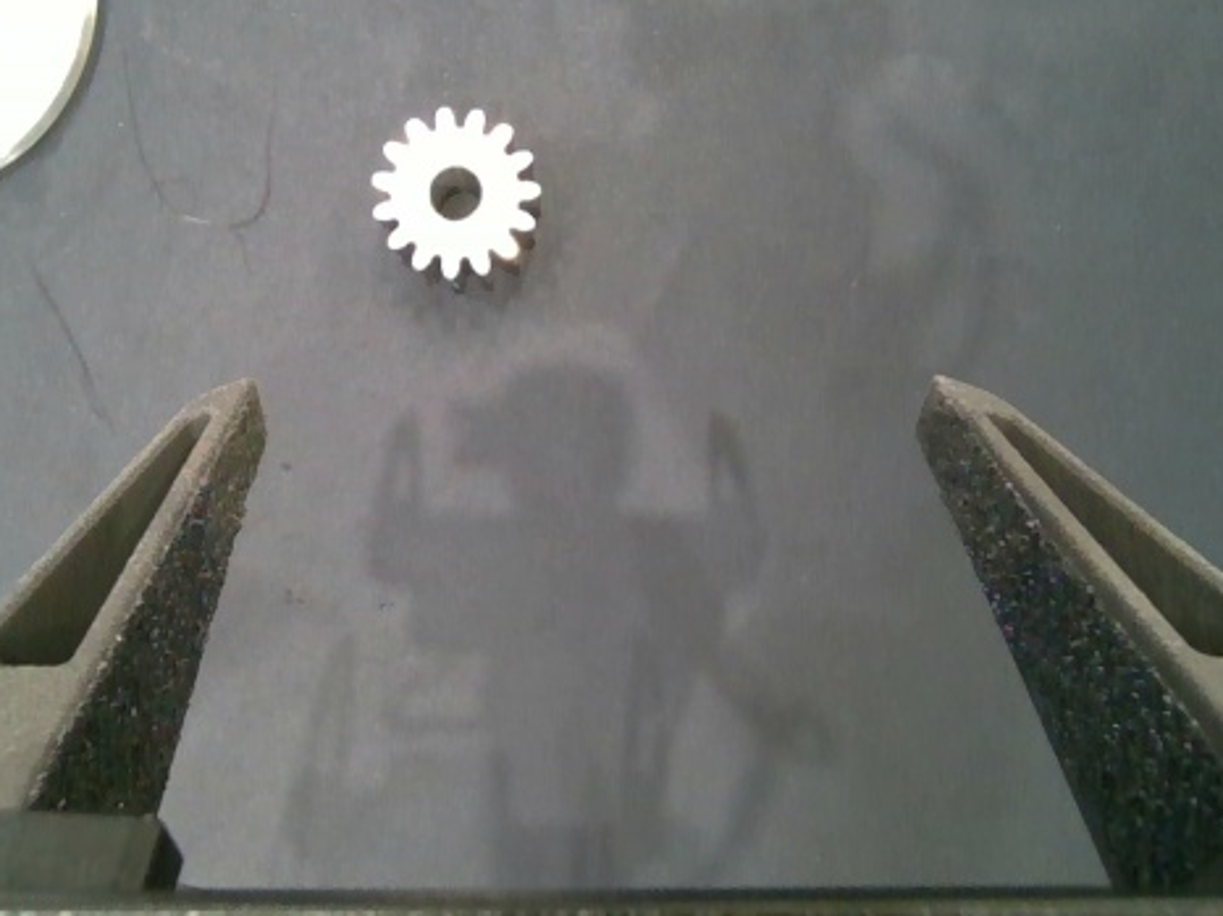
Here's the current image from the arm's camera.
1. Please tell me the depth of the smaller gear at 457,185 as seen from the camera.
26.4 centimeters
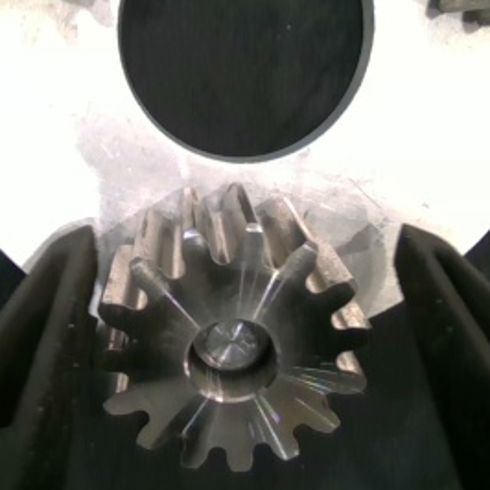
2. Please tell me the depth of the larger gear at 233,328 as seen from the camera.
10.8 centimeters
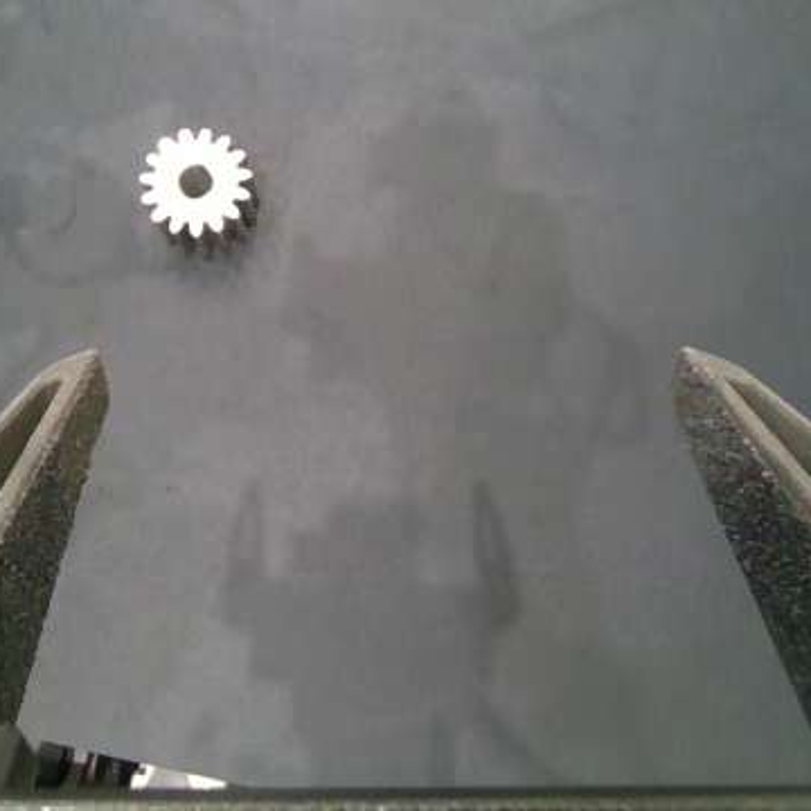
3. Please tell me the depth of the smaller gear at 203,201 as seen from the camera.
32.1 centimeters
